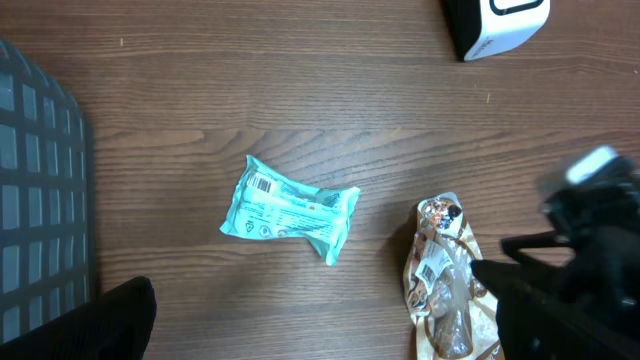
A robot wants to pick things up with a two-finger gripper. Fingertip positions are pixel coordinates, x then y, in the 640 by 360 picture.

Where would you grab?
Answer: [[276, 248], [299, 177]]

